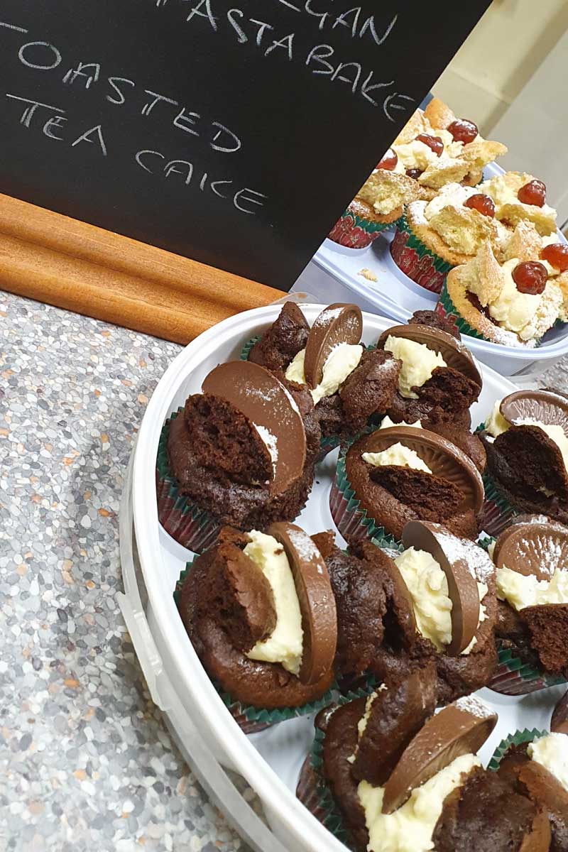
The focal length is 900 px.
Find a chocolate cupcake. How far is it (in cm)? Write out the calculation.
Position in the image: (263, 619)
Endpoints: (243, 532), (284, 716)
Span in the image = sqrt((284 - 243)**2 + (716 - 532)**2) = 189 px
Physical span ~ 6.8 cm
Distance = focal length * physical span / span in the image = 900 * 6.8 / 189 = 32.4 cm
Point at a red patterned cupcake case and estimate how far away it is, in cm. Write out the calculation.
Position in the image: (418, 259)
Endpoints: (396, 231), (441, 290)
Span in the image = sqrt((441 - 396)**2 + (290 - 231)**2) = 74 px
Physical span ~ 5.3 cm
Distance = focal length * physical span / span in the image = 900 * 5.3 / 74 = 64.5 cm
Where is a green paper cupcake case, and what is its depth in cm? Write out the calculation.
Position in the image: (263, 715)
Endpoints: (174, 599), (308, 715)
Span in the image = sqrt((308 - 174)**2 + (715 - 599)**2) = 177 px
Physical span ~ 6.6 cm
Distance = focal length * physical span / span in the image = 900 * 6.6 / 177 = 33.6 cm
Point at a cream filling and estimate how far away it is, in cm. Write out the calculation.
Position in the image: (282, 605)
Endpoints: (268, 535), (290, 672)
Span in the image = sqrt((290 - 268)**2 + (672 - 535)**2) = 139 px
Physical span ~ 4.9 cm
Distance = focal length * physical span / span in the image = 900 * 4.9 / 139 = 31.7 cm
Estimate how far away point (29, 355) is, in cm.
40.7
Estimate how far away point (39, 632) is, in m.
0.326
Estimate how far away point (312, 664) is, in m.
0.316
